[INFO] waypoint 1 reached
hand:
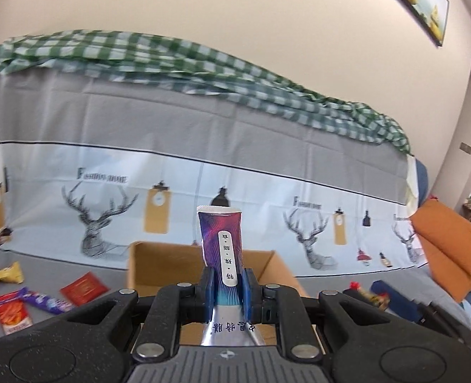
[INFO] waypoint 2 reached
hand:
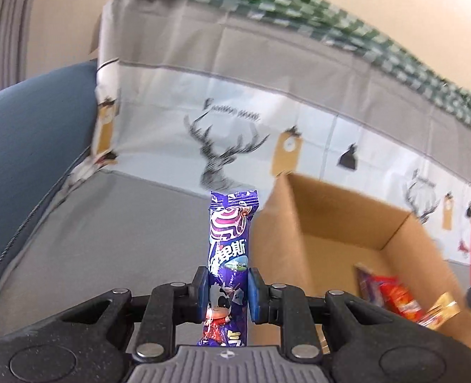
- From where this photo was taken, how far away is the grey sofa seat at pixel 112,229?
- 35.6 centimetres
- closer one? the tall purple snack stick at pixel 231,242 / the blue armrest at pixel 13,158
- the tall purple snack stick
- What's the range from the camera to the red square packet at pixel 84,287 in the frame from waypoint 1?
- 40.8 centimetres
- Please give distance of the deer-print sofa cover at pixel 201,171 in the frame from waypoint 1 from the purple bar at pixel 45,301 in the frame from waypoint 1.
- 48.3 centimetres
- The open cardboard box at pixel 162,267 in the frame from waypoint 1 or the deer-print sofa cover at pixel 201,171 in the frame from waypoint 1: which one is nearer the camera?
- the open cardboard box
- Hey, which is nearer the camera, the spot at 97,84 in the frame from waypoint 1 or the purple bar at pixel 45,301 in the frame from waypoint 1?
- the purple bar at pixel 45,301 in the frame from waypoint 1
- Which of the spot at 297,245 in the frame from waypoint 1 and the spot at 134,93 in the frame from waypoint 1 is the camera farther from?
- the spot at 297,245 in the frame from waypoint 1
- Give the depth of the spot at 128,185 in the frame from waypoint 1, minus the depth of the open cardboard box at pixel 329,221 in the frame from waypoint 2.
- 17.6 centimetres
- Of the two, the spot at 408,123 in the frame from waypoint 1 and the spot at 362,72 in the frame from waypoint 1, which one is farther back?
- the spot at 408,123 in the frame from waypoint 1
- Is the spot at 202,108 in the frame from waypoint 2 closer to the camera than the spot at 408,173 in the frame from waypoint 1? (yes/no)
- yes
